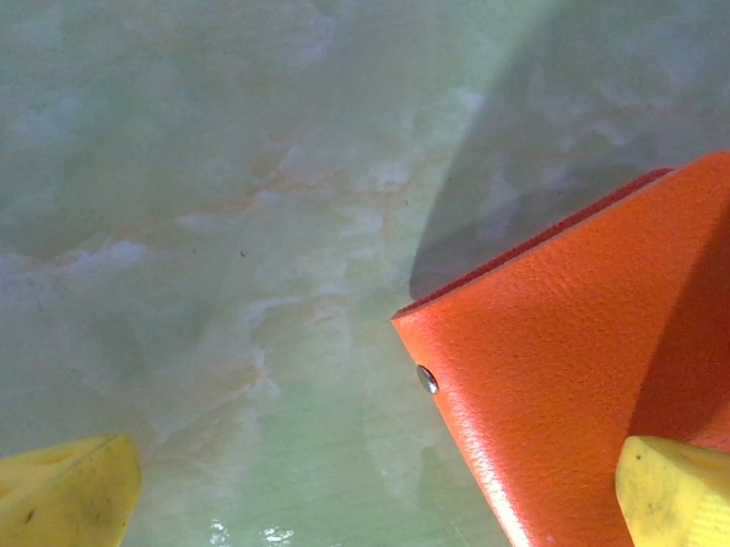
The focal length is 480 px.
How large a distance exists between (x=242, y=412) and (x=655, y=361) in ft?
0.271

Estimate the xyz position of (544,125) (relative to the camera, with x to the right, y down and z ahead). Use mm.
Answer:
(39, -32, 104)

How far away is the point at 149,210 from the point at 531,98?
0.085m

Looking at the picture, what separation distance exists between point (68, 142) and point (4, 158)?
0.013 metres

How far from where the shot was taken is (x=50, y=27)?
10.0cm

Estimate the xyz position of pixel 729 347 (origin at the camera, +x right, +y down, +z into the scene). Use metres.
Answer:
(0.069, 0.014, 0.089)

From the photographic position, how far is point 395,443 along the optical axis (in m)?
0.103

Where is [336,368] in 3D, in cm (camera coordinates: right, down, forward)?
(-0.6, 2.0, 10.3)

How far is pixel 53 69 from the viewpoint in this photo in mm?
100

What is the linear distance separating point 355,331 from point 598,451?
52 mm

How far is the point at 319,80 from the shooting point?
102 mm

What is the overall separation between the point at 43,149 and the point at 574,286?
0.110 m

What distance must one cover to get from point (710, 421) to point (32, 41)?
155mm

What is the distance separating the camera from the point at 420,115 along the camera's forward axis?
0.337 ft

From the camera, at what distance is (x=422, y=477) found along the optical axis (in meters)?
0.103

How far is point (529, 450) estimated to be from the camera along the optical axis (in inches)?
3.54

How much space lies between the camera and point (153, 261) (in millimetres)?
101

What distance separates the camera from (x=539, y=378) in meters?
0.089
